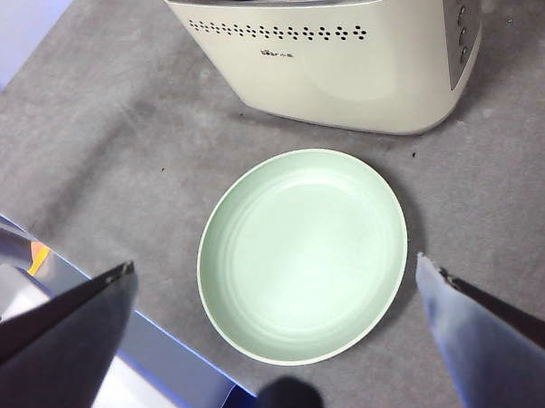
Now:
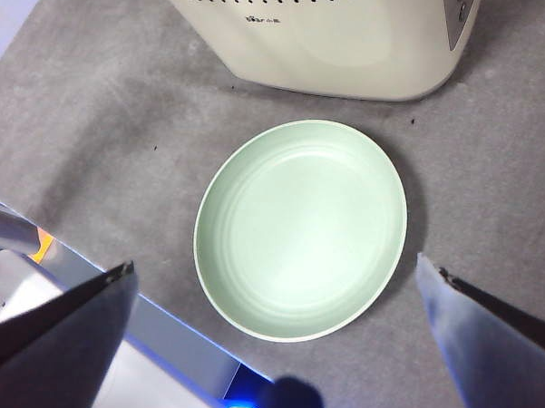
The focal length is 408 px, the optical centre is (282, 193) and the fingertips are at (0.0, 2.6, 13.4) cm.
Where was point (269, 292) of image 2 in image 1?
[269, 315]
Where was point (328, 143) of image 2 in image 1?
[332, 172]
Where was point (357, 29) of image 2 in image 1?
[366, 66]
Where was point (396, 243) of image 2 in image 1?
[396, 271]
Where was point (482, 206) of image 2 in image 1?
[480, 238]
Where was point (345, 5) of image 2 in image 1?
[355, 45]
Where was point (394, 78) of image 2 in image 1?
[397, 113]
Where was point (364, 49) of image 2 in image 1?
[370, 85]
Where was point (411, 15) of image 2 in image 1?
[416, 56]
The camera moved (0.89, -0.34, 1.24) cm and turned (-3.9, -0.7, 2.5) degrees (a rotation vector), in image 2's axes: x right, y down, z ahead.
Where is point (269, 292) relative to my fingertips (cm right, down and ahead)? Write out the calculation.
Same point in image 1: (269, 315)
Lens distortion: small, but the point shifts too little to triangulate reliably
Estimated depth ~ 36.7 cm
Right of the camera = (x - centre x) * depth / focal length = (269 - 282) * 36.7 / 408 = -1.2 cm
Down from the camera = (y - centre y) * depth / focal length = (292 - 193) * 36.7 / 408 = 8.9 cm
From the fingertips = (right, down, depth) - fingertips = (-1.2, 8.9, 36.7) - (0.0, 2.6, 13.4) = (-1.2, 6.3, 23.3) cm
Would the fingertips close on that exact spot? no
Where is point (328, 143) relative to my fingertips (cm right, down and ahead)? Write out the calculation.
Same point in image 1: (332, 172)
Lens distortion: small
Corrected for the turn = (332, 172) rotated by (3.9, 0.7, -2.5) degrees = (336, 142)
Disparity in x = 336 - 328 = 8 px, too small to triangulate
Estimated depth ~ 38.7 cm
Right of the camera = (x - centre x) * depth / focal length = (328 - 282) * 38.7 / 408 = 4.4 cm
Down from the camera = (y - centre y) * depth / focal length = (143 - 193) * 38.7 / 408 = -4.7 cm
From the fingertips = (right, down, depth) - fingertips = (4.4, -4.7, 38.7) - (0.0, 2.6, 13.4) = (4.4, -7.3, 25.3) cm
Would the fingertips close on that exact spot? no
